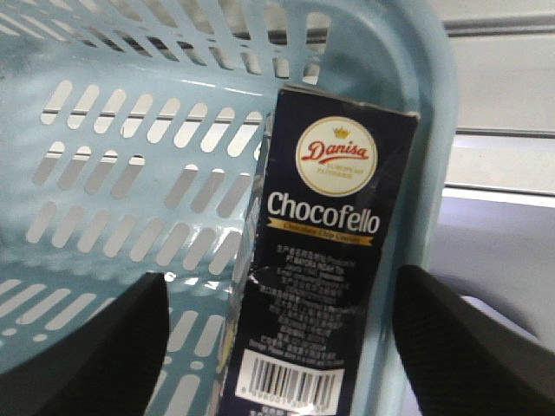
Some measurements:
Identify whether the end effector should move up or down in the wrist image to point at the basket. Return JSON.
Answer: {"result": "up"}
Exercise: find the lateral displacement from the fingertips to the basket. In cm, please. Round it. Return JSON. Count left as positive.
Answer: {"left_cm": 9}
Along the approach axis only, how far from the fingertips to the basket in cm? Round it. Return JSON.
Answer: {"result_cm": 18}
